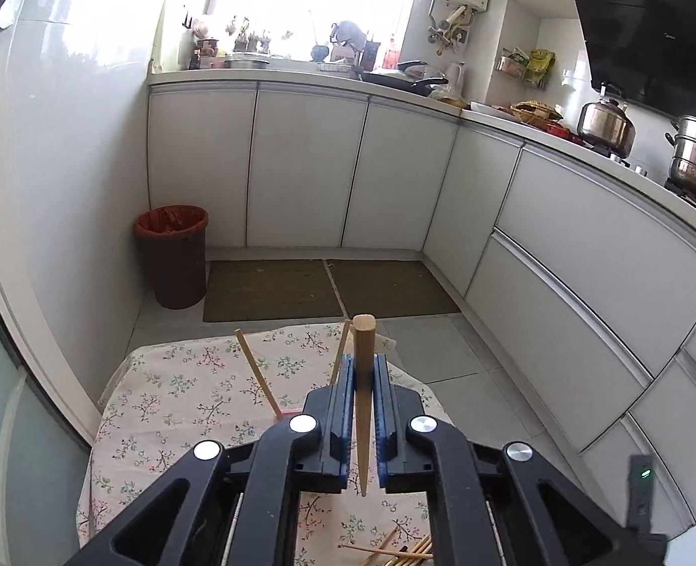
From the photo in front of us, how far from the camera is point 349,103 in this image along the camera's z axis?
97.8 centimetres

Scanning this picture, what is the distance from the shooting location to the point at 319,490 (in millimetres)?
64

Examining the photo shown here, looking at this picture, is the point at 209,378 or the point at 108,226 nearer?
the point at 209,378

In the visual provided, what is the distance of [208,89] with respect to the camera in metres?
0.81

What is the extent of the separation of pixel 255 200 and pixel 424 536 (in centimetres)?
113.3

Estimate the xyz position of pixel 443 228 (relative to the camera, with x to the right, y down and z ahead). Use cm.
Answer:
(41.1, -23.7, 128.5)

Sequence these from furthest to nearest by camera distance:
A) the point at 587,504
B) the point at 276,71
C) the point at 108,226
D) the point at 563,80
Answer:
the point at 563,80
the point at 276,71
the point at 108,226
the point at 587,504

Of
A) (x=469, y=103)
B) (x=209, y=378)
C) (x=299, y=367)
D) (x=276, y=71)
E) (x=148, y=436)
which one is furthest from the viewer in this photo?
(x=469, y=103)

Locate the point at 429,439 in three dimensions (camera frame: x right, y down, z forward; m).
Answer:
(0.019, 0.038, 0.066)

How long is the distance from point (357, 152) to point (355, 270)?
1.677 ft

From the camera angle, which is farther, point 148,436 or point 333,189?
point 333,189

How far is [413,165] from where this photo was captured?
3.873ft

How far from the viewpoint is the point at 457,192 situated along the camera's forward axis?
116.8 centimetres

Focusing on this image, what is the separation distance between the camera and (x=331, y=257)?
4.547ft

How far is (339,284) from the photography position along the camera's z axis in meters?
1.26

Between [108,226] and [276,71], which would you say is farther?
[276,71]

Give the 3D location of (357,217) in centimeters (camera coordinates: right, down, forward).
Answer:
(3.6, -27.4, 127.0)

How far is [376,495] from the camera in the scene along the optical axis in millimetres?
365

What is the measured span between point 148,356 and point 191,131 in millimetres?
794

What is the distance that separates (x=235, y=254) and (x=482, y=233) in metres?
0.98

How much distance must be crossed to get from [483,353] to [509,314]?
201mm

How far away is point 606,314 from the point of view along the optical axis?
0.57 m

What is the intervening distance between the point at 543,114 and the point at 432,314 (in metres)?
1.03
